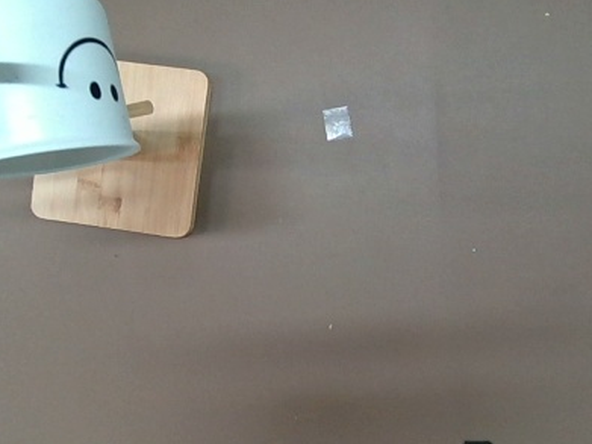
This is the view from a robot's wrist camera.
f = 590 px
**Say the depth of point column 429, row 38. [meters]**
0.540 meters

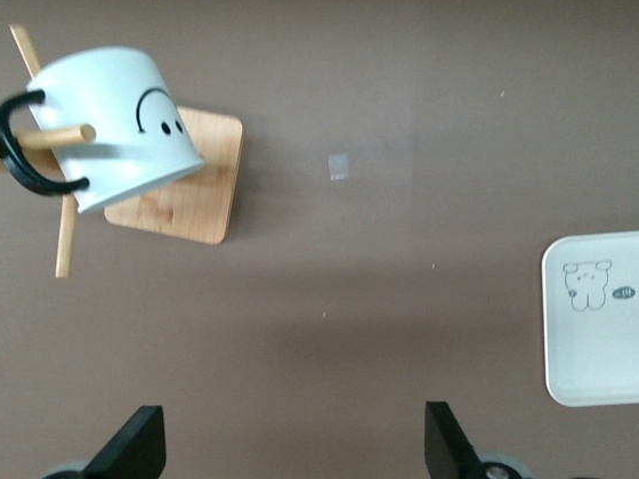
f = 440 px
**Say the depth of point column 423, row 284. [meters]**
0.560 meters

